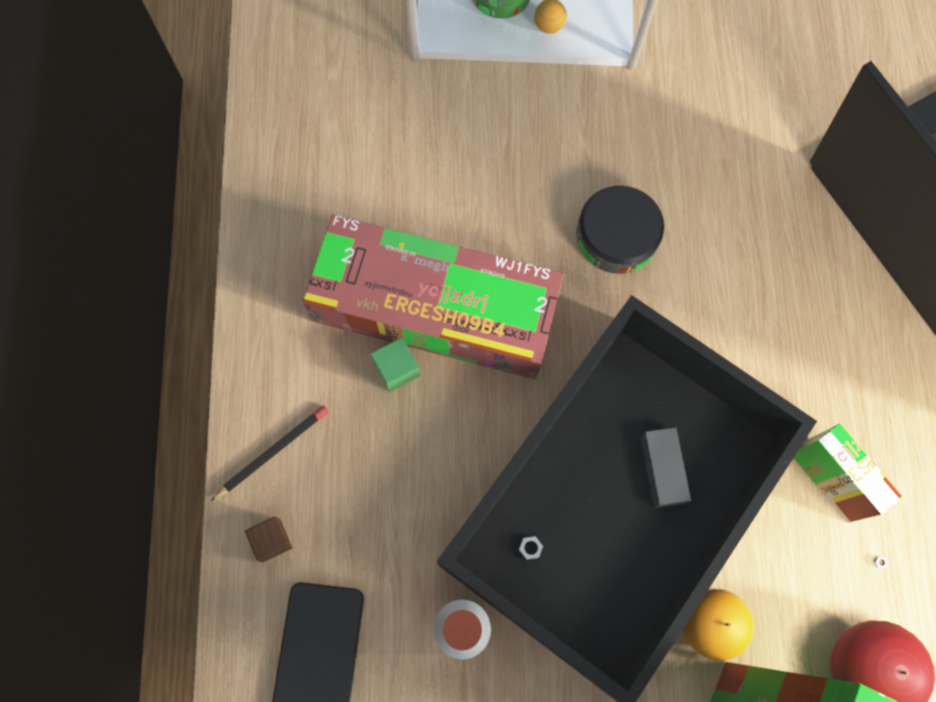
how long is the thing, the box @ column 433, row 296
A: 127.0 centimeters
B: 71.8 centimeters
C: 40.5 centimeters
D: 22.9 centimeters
D: 22.9 centimeters
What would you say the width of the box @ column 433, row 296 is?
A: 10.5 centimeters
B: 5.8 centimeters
A: 10.5 centimeters
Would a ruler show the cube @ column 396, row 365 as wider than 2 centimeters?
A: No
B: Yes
B: Yes
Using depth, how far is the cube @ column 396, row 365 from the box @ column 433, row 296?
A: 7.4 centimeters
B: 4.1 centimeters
A: 7.4 centimeters
